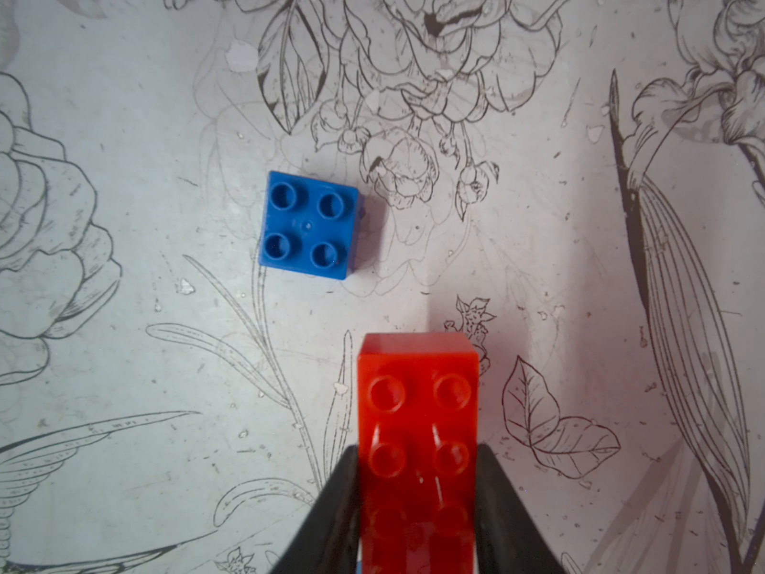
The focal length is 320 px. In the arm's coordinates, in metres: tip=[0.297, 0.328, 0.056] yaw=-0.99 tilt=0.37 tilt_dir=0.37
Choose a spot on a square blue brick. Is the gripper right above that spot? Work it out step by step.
Square blue brick: at (311, 208)
Going straight down, the gripper lands at: (419, 464)
Gap right in the picture ≈ -0.037 m
Gap up in the picture ≈ 0.072 m
Picture right, in the arm's axes = (cos(yaw), sin(yaw)) = (cos(-0.99), sin(-0.99)) = (0.549, -0.836)
Picture up, in the arm's axes = (-sin(yaw), cos(yaw)) = (0.836, 0.549)
Move = gap right · picture right + gap up · picture up = -0.037 · (0.549, -0.836) + 0.072 · (0.836, 0.549) = (0.040, 0.070) m
New position = tip + move = (0.297, 0.328) + (0.040, 0.070) = (0.337, 0.398) m
Distance to move = √(0.040² + 0.070²) = 0.081 m
Lined up (within 0.02 m)? 0.081 ≥ 0.02, so no
